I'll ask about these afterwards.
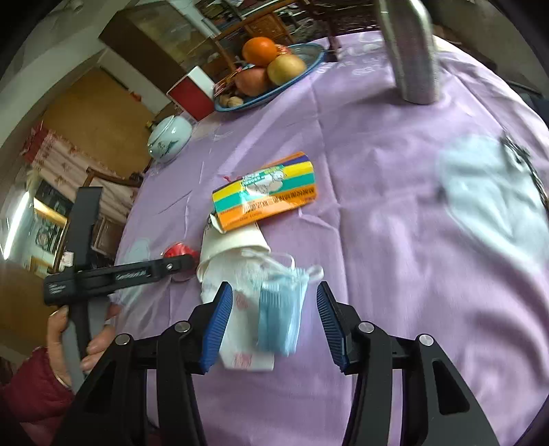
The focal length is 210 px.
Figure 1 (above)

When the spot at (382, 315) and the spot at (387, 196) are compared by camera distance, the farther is the spot at (387, 196).
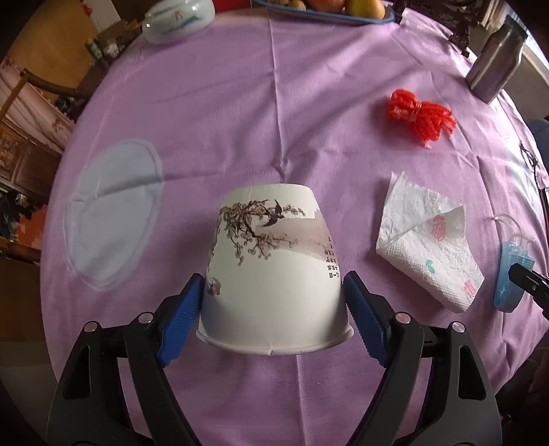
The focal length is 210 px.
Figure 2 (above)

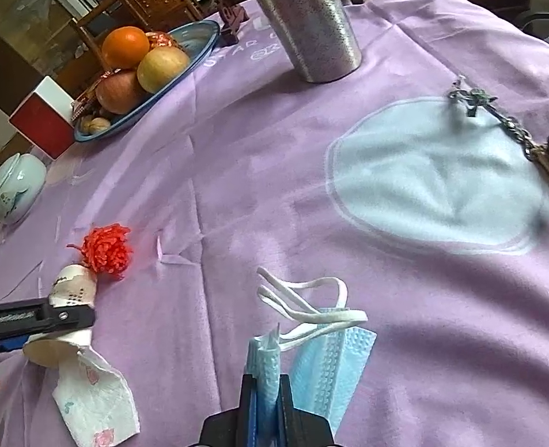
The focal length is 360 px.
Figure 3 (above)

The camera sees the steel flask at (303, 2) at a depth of 27.4 cm.
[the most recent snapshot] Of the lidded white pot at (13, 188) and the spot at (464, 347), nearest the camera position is the spot at (464, 347).
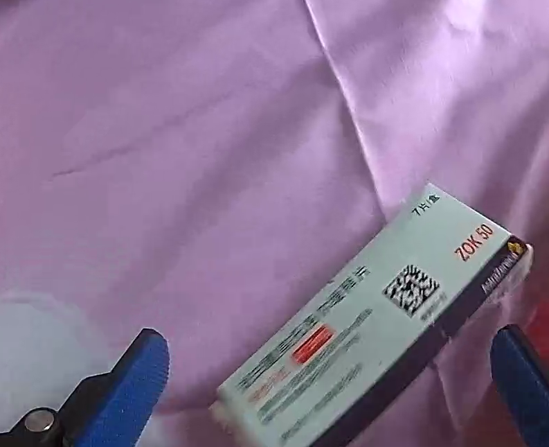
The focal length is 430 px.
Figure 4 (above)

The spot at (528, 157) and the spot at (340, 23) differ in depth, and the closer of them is the spot at (528, 157).
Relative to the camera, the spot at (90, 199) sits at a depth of 17.9 cm.
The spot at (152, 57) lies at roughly 20.1 cm from the camera.
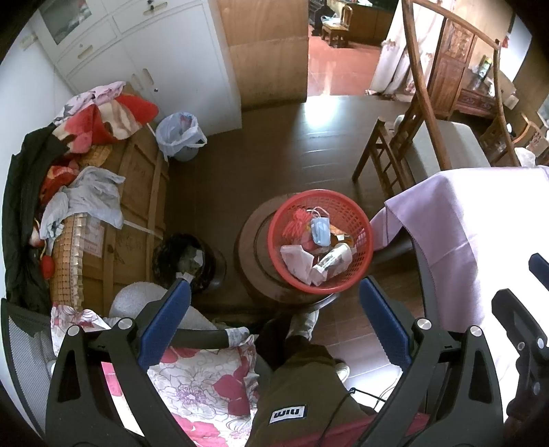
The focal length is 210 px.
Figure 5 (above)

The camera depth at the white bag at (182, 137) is 97.4 cm.
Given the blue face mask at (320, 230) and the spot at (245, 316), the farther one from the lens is the spot at (245, 316).
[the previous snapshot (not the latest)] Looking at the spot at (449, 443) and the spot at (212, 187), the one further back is the spot at (212, 187).
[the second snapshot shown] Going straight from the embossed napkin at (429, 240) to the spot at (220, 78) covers 26.5 cm.
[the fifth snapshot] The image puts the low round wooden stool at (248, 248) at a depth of 57.6 cm.
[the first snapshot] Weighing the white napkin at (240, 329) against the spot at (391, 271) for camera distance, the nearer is the spot at (391, 271).
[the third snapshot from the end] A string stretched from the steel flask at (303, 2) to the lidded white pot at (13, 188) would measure 54.2 cm.
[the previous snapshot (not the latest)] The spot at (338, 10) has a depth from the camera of 19.3 cm.
